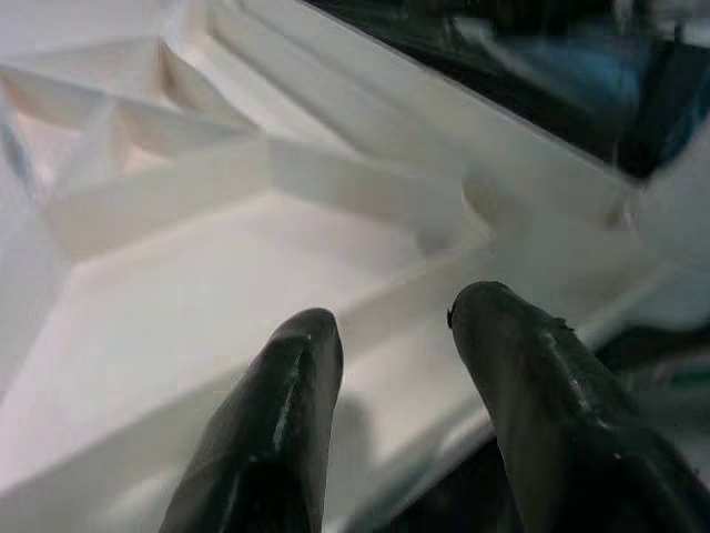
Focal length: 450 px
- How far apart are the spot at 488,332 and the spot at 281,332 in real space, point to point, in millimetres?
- 38 mm
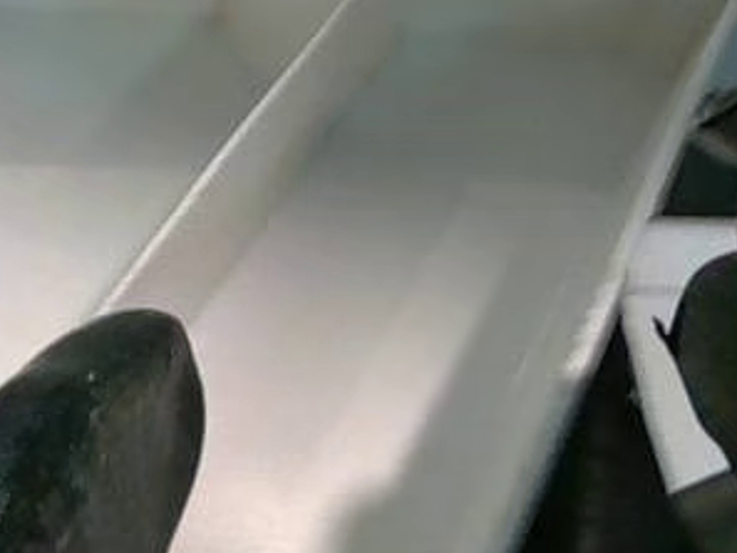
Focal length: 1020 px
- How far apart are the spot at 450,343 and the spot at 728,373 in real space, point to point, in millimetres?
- 62 mm
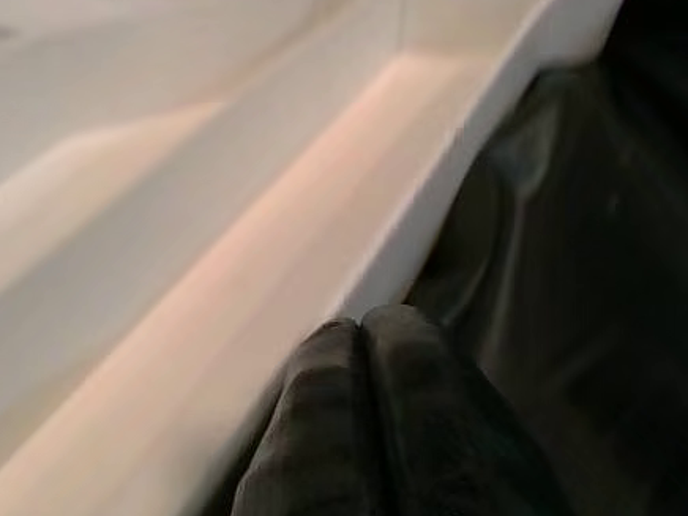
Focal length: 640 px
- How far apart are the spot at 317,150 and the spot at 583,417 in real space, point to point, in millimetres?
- 103 mm
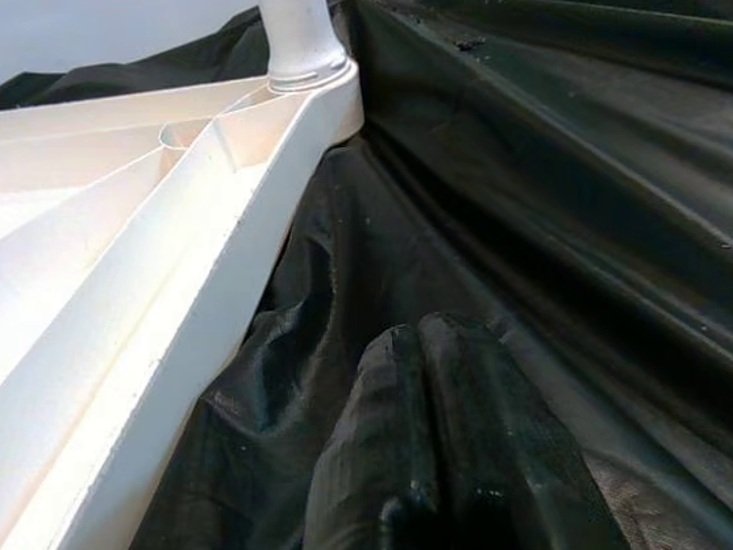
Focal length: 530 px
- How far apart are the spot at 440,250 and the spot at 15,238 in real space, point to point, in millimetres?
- 165 mm
